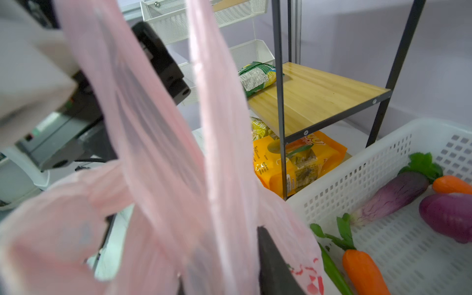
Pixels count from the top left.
**Question:** Between the carrot at column 364, row 273 and the eggplant at column 399, row 193, which is at greater depth?
**Answer:** eggplant

**Question:** Could you tell me how long the eggplant at column 399, row 193 is in the real world in cm?
**Answer:** 14.5

